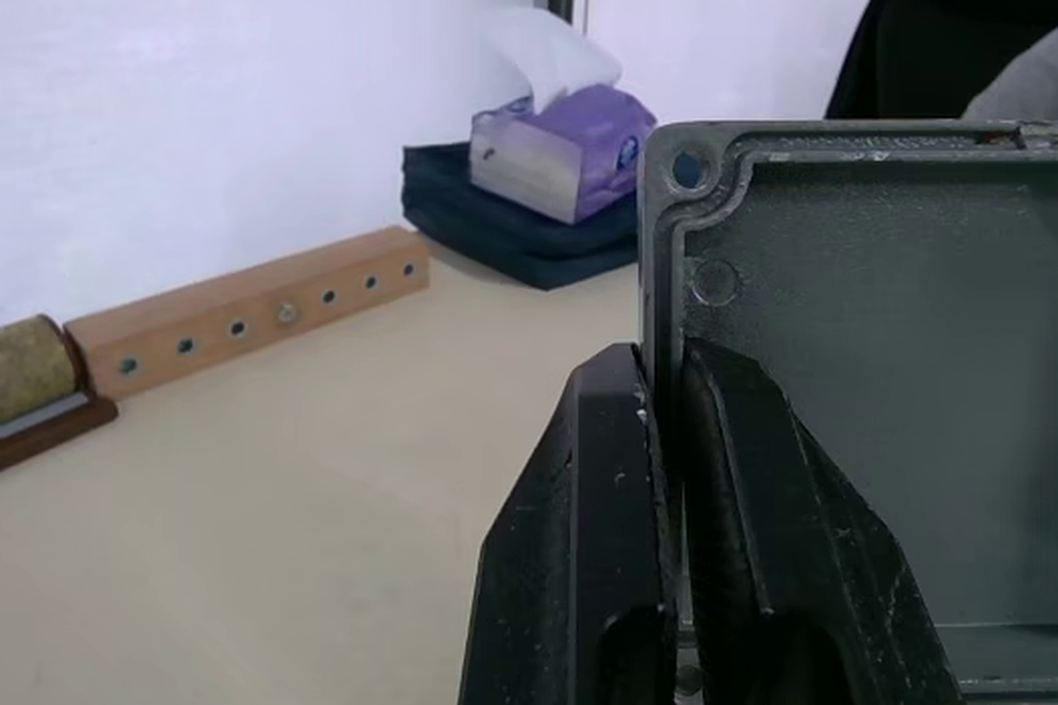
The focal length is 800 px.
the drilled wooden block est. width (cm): 4.4
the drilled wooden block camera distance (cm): 44.3
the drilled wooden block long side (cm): 20.1
